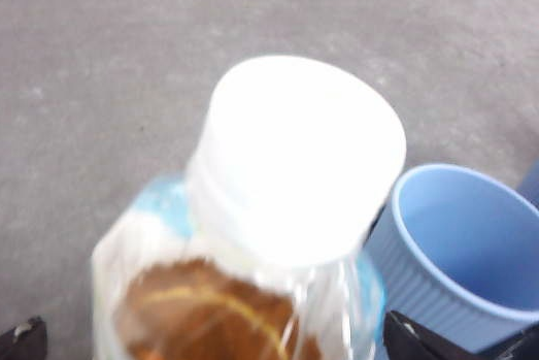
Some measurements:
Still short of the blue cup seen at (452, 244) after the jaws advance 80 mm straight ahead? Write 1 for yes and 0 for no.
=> 1
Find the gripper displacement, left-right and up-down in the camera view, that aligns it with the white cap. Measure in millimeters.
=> 10 to the right and 56 up
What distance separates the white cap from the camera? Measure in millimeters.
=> 61
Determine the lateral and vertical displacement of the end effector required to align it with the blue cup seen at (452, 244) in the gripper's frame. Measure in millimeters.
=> 127 to the right and 34 down
